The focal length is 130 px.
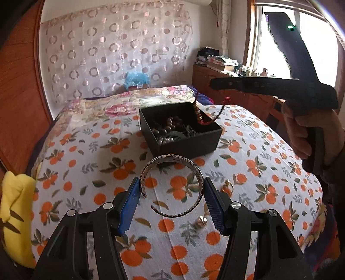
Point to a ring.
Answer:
(227, 188)

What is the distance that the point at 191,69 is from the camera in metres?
2.016

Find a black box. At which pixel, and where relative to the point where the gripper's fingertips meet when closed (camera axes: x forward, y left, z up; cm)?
[183, 140], offset (7.6, -1.8, 4.4)

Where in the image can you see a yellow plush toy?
(17, 215)

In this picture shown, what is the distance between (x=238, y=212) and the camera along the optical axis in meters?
0.065

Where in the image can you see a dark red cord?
(206, 123)

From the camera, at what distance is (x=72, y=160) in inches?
8.74

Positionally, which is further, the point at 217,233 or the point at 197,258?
the point at 217,233

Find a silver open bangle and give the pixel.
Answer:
[172, 185]

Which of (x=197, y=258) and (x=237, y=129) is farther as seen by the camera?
(x=237, y=129)

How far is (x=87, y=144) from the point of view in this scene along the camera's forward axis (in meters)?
0.262

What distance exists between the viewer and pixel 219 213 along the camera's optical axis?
0.073 metres

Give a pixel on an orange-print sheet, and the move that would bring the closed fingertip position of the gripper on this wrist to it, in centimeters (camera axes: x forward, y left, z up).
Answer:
(90,151), offset (11.9, 17.7, 2.5)

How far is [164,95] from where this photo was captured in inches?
49.69

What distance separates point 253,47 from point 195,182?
220.3 cm

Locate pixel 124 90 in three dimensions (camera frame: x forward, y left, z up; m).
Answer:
(1.841, 0.747, 0.875)

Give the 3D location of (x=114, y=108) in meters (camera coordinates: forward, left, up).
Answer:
(1.033, 0.494, 0.327)

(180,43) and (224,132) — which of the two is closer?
(224,132)

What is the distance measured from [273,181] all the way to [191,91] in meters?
1.353

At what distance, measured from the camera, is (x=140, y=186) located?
0.112 m

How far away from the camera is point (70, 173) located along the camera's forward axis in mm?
198

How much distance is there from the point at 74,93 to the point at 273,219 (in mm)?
2275

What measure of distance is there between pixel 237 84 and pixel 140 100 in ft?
3.715
